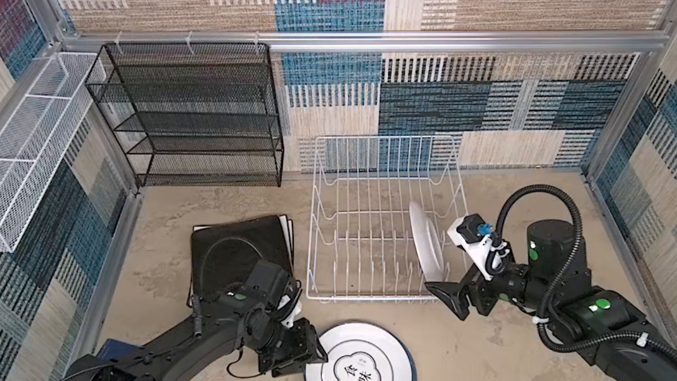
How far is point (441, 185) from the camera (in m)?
1.20
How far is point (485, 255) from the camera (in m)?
0.66
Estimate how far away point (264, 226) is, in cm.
108.7
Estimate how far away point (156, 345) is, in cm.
52.1
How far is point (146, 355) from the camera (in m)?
0.50
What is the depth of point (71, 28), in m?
0.94
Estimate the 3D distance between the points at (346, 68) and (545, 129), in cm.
51.7
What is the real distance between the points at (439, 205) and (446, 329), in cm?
30.7
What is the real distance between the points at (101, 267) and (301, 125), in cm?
57.3
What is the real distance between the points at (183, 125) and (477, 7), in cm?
70.2
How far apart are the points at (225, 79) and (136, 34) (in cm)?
19.0
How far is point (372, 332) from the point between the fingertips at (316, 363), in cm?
12.3
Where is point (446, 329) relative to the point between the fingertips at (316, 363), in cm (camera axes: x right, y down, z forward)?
25.4, -3.9, 9.5
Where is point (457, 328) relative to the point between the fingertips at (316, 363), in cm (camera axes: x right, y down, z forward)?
27.6, -4.3, 9.4
